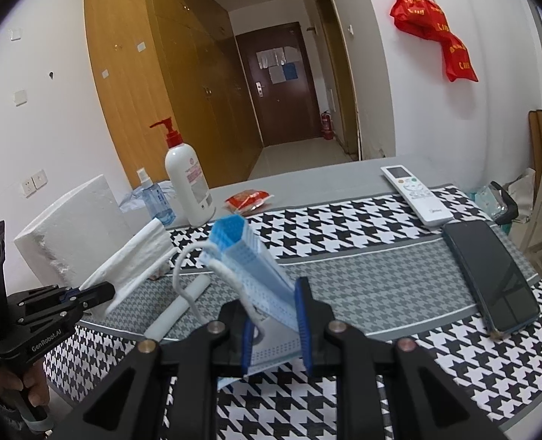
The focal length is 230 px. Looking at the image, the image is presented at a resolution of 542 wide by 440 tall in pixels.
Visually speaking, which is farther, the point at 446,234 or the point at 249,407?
the point at 446,234

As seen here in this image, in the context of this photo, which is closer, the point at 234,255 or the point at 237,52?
the point at 234,255

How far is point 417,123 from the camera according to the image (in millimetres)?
1028

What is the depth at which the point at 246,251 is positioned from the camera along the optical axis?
0.332 feet

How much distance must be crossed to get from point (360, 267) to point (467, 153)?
1.506 metres

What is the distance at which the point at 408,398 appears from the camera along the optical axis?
0.041 m

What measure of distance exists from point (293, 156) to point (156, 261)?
302.6cm

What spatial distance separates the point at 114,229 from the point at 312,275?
33.1 cm

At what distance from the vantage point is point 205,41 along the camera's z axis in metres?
1.765

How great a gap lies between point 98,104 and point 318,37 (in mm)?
2814

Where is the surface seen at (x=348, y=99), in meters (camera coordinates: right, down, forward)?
(0.893, -1.407, 2.310)

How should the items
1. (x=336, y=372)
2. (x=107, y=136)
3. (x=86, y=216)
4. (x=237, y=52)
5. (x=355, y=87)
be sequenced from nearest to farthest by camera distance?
(x=336, y=372) → (x=86, y=216) → (x=107, y=136) → (x=355, y=87) → (x=237, y=52)

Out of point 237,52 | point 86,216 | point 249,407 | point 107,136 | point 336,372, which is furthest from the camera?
point 237,52

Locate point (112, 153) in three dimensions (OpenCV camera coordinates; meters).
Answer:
(-1.175, -0.494, 1.365)

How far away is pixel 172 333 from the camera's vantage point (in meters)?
0.216

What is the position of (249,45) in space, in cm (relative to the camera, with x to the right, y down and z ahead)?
(-36.4, -280.4, 291.4)

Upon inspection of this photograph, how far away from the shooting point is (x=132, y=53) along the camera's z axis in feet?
3.303

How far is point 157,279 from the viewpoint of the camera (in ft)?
0.997

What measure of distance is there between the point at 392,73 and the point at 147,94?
1.462 m

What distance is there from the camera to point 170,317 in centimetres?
22.6

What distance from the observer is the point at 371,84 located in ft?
4.031

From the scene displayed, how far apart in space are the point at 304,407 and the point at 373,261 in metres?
0.170

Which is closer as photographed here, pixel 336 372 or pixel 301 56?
pixel 336 372
